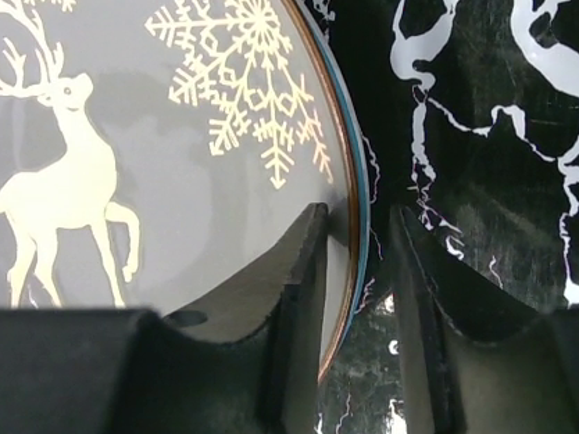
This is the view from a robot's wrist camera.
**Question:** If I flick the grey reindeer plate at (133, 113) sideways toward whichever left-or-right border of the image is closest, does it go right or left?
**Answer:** Left.

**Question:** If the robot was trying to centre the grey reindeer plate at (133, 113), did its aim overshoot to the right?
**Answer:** Yes.

